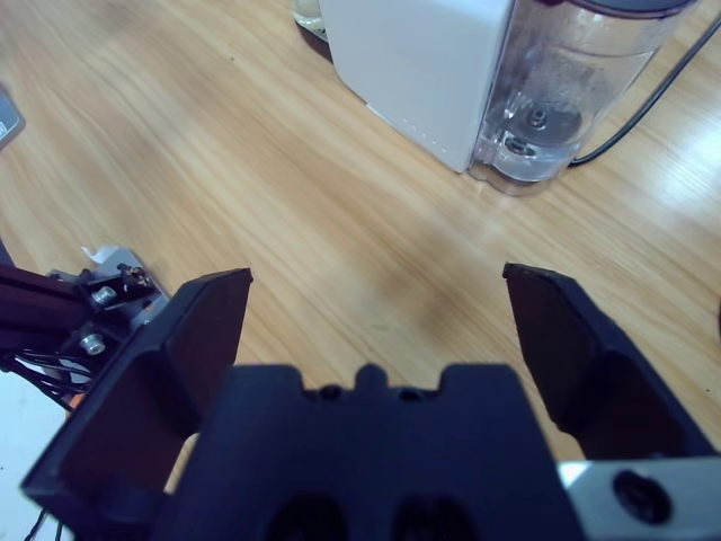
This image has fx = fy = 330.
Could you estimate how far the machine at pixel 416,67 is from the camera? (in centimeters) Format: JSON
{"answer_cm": 24.2}
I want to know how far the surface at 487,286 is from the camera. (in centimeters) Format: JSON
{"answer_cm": 27.9}
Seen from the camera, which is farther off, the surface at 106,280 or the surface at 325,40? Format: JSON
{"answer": "surface at 325,40"}
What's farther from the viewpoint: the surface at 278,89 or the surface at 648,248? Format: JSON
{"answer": "surface at 278,89"}
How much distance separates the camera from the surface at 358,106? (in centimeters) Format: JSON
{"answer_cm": 34.1}
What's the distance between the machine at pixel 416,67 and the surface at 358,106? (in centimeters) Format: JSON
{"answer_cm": 11.1}
